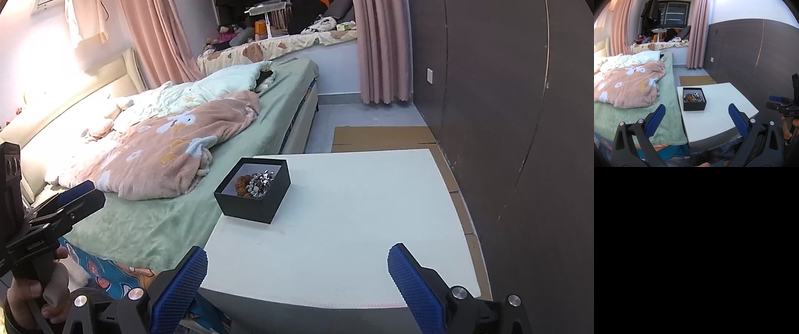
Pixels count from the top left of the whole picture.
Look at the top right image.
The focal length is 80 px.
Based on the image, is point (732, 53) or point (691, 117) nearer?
point (691, 117)

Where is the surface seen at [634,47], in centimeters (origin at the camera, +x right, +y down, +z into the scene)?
(-151.8, -84.9, 135.9)

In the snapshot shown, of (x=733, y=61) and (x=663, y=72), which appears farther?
(x=733, y=61)

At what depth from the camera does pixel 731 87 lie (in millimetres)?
595

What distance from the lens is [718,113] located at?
367mm

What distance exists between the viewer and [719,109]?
39.5cm

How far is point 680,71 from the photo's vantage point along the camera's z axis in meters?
1.847

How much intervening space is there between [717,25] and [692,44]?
0.705 meters

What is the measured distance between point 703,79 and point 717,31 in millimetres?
1043

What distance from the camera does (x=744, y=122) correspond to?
65mm

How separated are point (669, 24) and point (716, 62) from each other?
6.984 ft

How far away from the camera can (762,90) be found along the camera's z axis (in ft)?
1.991

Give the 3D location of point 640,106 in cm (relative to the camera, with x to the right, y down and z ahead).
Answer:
(-28.4, 12.3, 30.9)

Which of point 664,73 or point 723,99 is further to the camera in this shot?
point 664,73

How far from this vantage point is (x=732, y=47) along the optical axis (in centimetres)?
102.7

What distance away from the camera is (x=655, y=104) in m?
0.372

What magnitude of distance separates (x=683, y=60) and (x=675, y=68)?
0.269 m

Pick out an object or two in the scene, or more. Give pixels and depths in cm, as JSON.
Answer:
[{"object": "black open box", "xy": [694, 104], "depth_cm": 34.7}, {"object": "white table", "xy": [716, 116], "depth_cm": 35.5}, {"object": "green sheet", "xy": [632, 112], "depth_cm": 27.7}, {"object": "dark panelled wall", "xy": [754, 58], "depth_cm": 69.4}]
